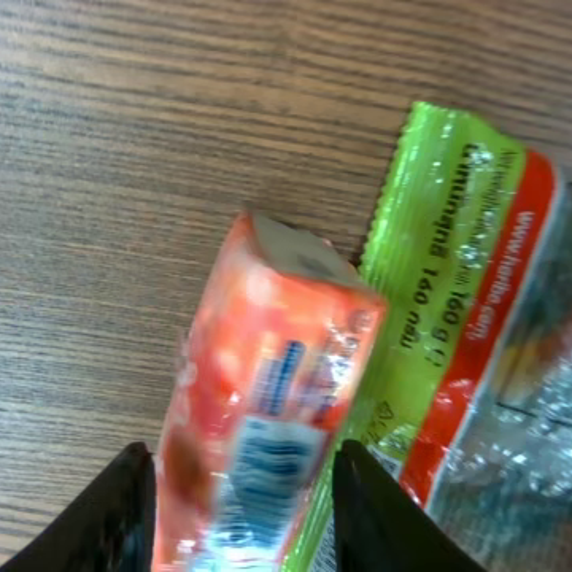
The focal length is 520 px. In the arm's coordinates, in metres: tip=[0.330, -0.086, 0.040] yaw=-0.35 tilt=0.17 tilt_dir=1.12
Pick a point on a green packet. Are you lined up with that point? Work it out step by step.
Green packet: at (474, 189)
Going straight down, the gripper lands at: (242, 469)
Offset right in the image ≈ 0.054 m
Offset up in the image ≈ 0.048 m
Image right, in the arm's axes = (cos(yaw), sin(yaw)) = (cos(-0.35), sin(-0.35)) = (0.939, -0.343)
Image up, in the arm's axes = (-sin(yaw), cos(yaw)) = (0.343, 0.939)
Move = offset right × image right + offset up × image up = 0.054 × (0.939, -0.343) + 0.048 × (0.343, 0.939) = (0.067, 0.027) m
New position = tip + move = (0.330, -0.086) + (0.067, 0.027) = (0.397, -0.059) m
Length of the move = √(0.067² + 0.027²) = 0.072 m
Lined up (within 0.02 m)? 0.072 ≥ 0.02, so no
